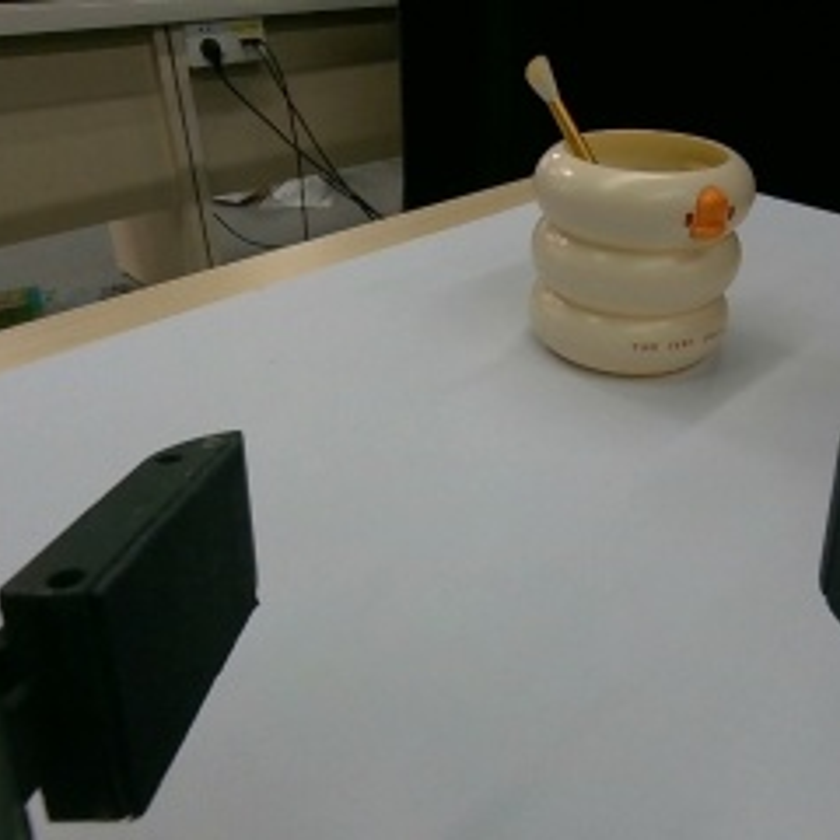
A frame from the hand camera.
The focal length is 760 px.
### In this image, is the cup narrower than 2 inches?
no

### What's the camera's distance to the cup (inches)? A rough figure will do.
approx. 13 inches

